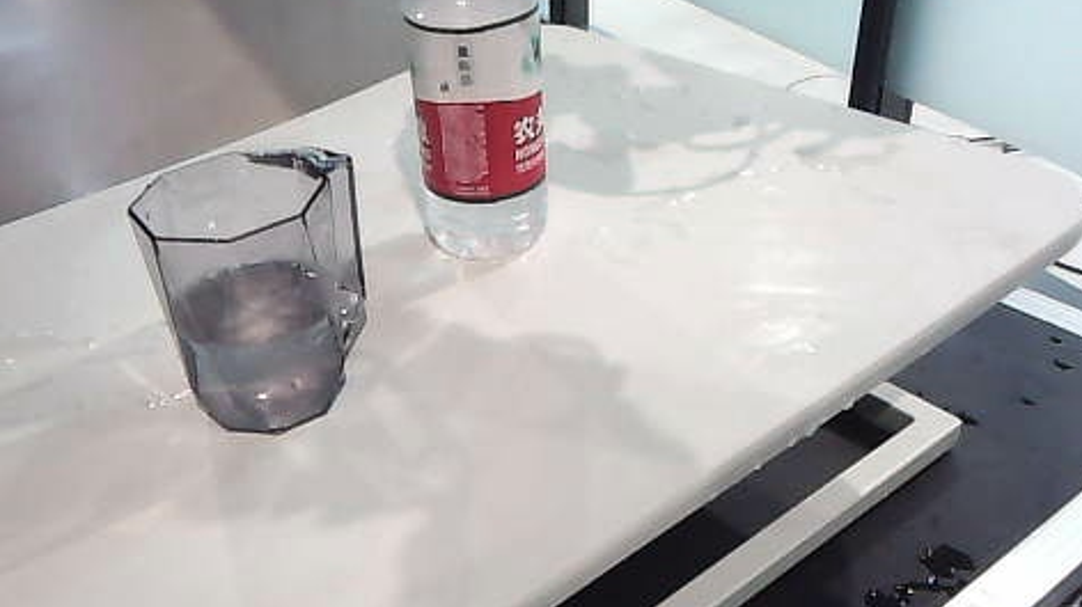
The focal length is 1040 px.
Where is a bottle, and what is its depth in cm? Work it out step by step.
Position in the image: (471, 17)
Edge pixels: (408, 28), (538, 14)
Size in the image = √((538 − 408)² + (28 − 14)²) = 131 px
Physical size ≈ 6.2 cm
Depth = focal length × physical size / size in the image = 1040 × 6.2 / 131 = 49.2 cm
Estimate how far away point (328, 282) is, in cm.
43.1
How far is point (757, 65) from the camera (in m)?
1.954
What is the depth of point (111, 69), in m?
2.763
